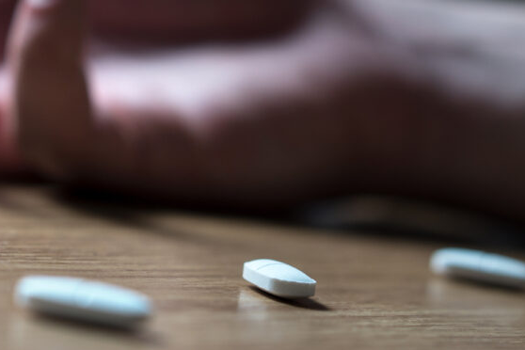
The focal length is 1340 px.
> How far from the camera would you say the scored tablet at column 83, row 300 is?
I'd estimate 15.4 centimetres.
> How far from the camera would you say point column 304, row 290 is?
I'd estimate 17.7 centimetres.
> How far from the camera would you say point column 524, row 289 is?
I'd estimate 20.5 centimetres.
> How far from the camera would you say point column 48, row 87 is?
I'd estimate 22.3 centimetres.
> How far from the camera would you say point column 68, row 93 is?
I'd estimate 22.5 centimetres.
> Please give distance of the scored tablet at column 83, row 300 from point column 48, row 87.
~7.3 centimetres
